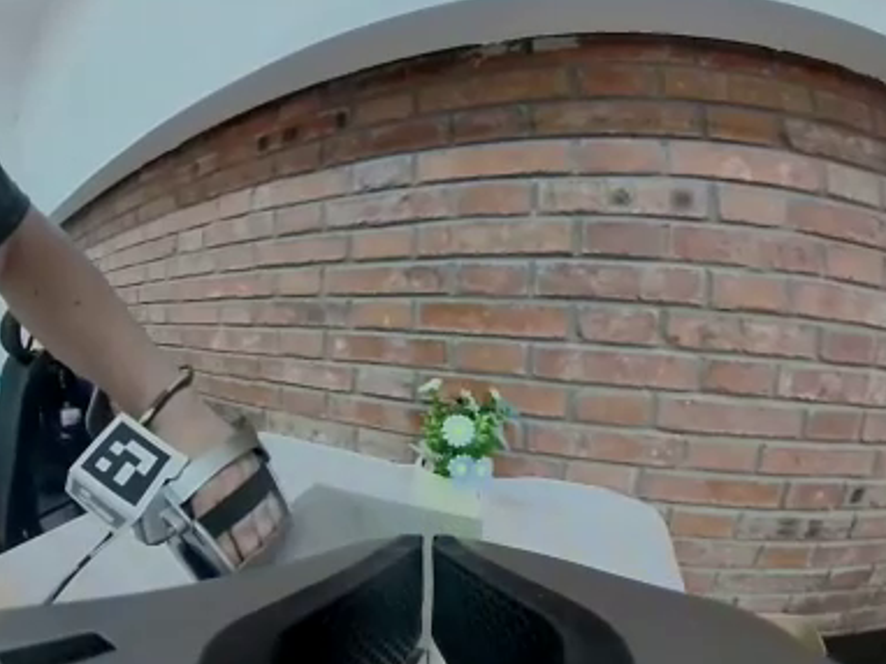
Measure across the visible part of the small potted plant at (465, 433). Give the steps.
Actual span ≈ 11.0 cm
Edges: (424, 426), (504, 440)
Span in pixels = √((504 - 424)² + (440 - 426)²) = 81 px
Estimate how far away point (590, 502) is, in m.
0.481
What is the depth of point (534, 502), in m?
0.494
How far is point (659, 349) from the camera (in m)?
0.441
